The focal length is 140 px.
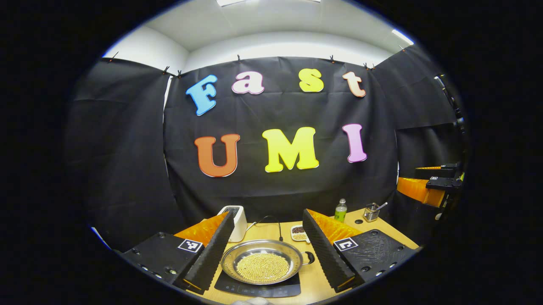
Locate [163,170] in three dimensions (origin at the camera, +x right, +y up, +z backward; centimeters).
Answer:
(-78.3, -12.8, -76.2)

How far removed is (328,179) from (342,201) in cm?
25.2

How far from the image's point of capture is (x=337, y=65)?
2.665ft

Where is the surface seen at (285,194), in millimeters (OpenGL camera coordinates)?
(89, -278, -805)

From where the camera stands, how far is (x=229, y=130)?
0.835 meters

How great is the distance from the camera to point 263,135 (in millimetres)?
829

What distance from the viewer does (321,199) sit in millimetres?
805

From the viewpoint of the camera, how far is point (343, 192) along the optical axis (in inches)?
31.62

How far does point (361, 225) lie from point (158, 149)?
4.665 ft

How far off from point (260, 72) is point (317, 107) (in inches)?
19.98

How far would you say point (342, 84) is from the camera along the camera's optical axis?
81.0 centimetres

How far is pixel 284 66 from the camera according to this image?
82.4 cm

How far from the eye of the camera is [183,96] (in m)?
0.833

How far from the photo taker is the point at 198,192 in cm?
80.2

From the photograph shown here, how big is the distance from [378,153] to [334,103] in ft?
1.732

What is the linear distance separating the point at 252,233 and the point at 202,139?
0.726m

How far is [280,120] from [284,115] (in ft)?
0.152

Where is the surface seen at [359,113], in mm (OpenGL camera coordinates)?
(647, 348, -795)
